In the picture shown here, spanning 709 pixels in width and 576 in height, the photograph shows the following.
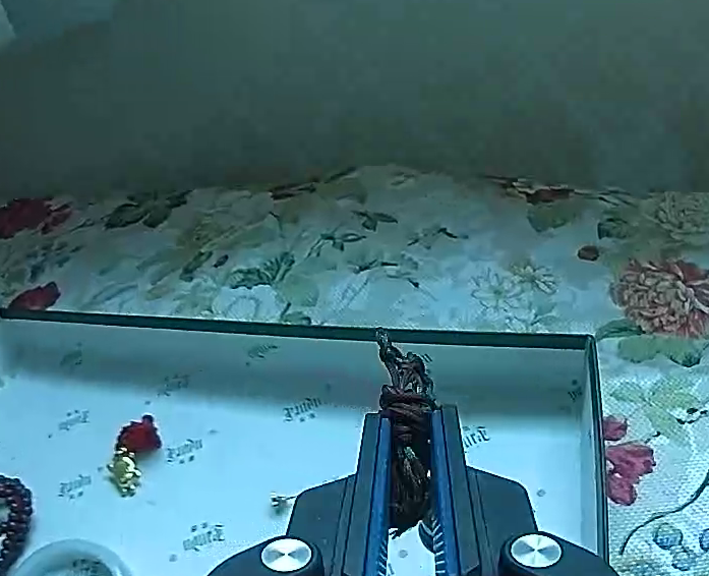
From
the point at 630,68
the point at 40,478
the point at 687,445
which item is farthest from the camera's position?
the point at 630,68

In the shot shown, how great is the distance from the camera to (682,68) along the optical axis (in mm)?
411

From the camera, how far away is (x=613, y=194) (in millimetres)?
406

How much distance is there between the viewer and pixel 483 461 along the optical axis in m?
0.249

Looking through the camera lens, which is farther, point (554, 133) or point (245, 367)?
point (554, 133)

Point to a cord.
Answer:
[404, 420]

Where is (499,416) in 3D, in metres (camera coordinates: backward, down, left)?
(-0.265, 0.057, -0.063)

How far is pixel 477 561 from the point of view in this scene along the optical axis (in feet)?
0.259

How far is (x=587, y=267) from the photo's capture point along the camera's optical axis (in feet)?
1.155

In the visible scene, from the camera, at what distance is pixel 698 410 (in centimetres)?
24.6

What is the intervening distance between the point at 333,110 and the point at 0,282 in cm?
31.0

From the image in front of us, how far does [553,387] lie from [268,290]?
175 millimetres

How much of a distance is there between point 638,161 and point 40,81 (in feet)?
1.782

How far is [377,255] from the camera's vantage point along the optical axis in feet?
1.212

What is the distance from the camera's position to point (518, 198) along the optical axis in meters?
0.403

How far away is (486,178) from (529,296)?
12.7cm

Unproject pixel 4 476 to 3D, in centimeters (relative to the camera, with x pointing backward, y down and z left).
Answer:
(-26.7, 9.4, 17.7)

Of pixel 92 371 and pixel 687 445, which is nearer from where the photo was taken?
pixel 687 445
